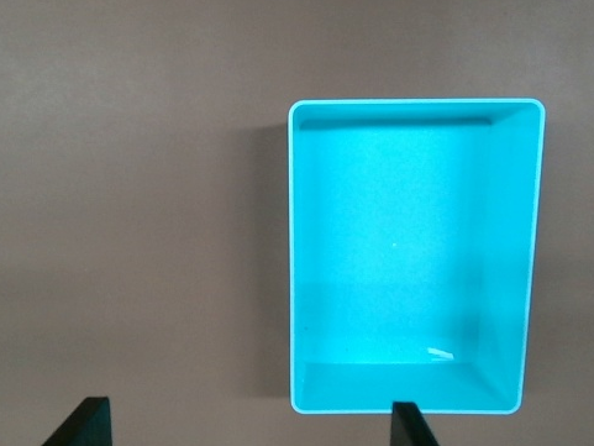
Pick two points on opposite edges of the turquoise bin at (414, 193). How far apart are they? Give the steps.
Physical span ≈ 25.6 cm
Opposite edges: (290, 256), (532, 256)
Span in pixels = 532 - 290 = 242 px
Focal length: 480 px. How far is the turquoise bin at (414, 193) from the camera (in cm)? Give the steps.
Distance from the camera = focal length * physical span / span in pixels = 480 * 25.6 / 242 = 50.8 cm
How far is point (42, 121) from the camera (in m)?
0.55
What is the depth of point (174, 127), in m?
0.55
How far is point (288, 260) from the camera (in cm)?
57.0
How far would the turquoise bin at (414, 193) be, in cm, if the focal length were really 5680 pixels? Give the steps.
Distance from the camera = focal length * physical span / span in pixels = 5680 * 25.6 / 242 = 600.9 cm
